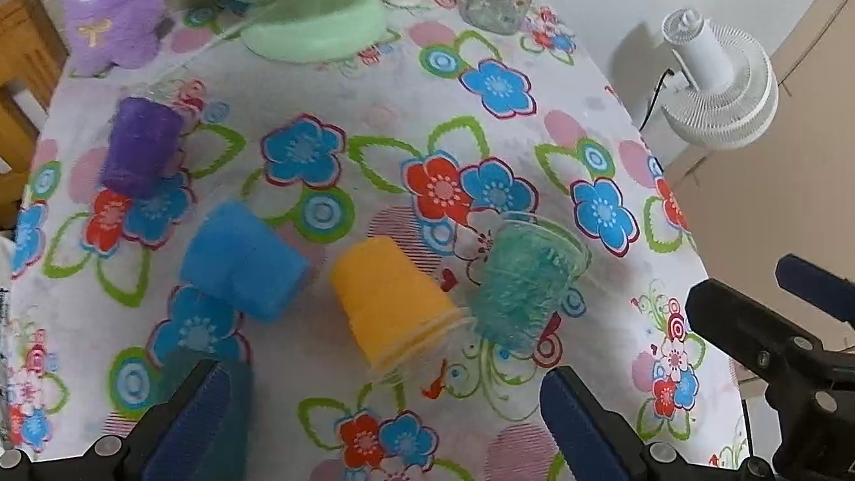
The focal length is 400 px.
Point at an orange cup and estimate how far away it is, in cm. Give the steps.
Location: (393, 309)
Edge pixels: (350, 331), (423, 271)
Apparent span = sqrt((423 - 350)**2 + (331 - 271)**2) = 94 px
Physical span ~ 5.8 cm
Distance from the camera = focal length * physical span / apparent span = 400 * 5.8 / 94 = 24.7 cm
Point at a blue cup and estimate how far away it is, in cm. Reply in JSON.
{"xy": [244, 269], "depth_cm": 23.6}
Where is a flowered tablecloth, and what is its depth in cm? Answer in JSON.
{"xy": [508, 467], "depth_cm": 25.1}
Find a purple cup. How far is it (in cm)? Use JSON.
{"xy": [140, 145], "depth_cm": 27.1}
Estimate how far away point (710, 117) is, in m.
0.513
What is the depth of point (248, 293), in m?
0.237
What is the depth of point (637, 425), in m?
0.265
